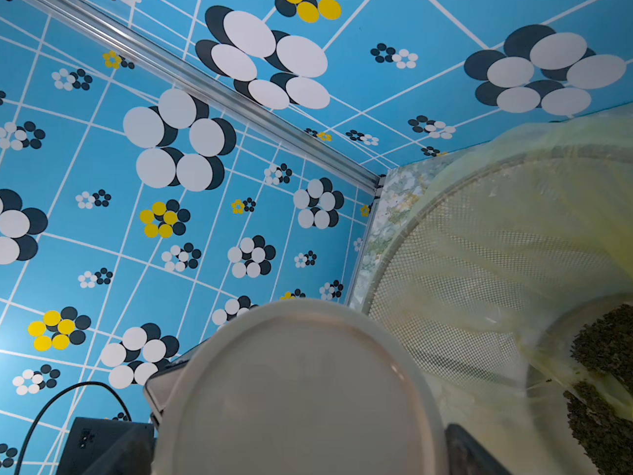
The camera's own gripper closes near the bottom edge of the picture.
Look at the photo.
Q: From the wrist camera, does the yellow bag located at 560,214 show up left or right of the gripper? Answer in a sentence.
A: To grasp the yellow bag located at 560,214, the jaws have to slide right.
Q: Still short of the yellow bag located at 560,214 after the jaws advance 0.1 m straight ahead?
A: Yes.
